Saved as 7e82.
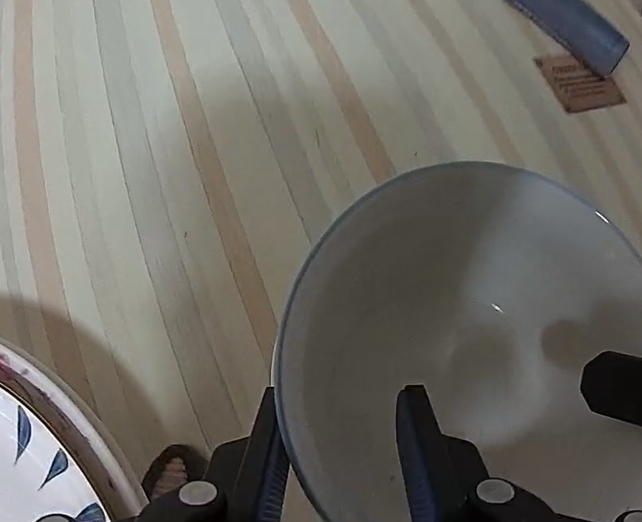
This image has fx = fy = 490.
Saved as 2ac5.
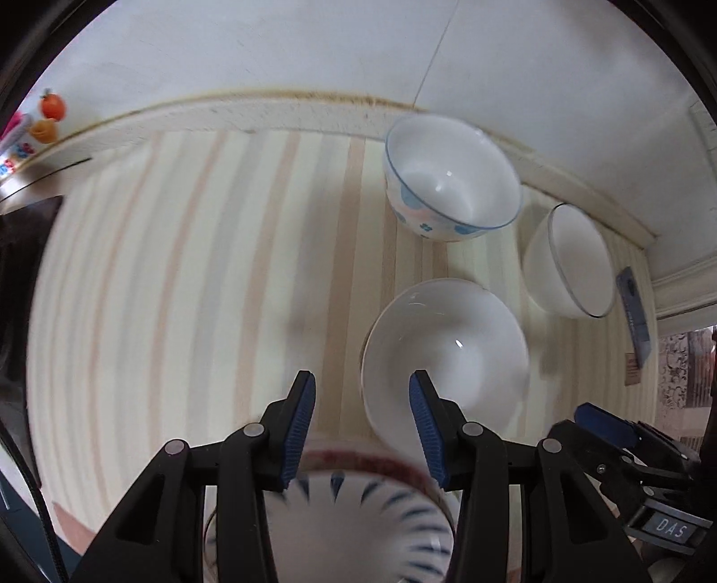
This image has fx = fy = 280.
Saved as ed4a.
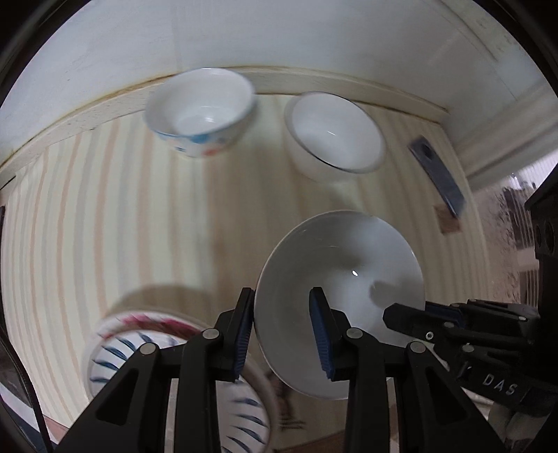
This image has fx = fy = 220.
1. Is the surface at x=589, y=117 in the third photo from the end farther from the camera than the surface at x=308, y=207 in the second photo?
Yes
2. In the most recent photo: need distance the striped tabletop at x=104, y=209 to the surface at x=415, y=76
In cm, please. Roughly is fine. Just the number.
56
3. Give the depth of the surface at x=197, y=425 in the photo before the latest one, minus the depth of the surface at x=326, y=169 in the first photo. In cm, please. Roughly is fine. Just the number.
-9
